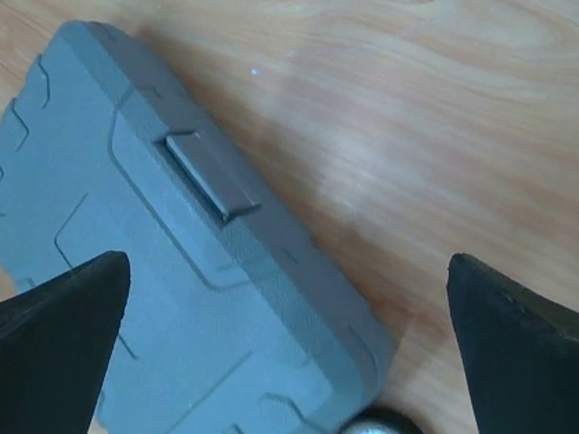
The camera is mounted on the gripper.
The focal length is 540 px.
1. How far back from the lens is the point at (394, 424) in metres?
0.209 m
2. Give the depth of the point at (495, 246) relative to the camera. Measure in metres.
0.194 m
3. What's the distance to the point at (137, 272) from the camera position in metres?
0.214 m
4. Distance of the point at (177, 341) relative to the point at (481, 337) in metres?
0.122 m
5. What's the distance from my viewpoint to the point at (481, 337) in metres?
0.122 m
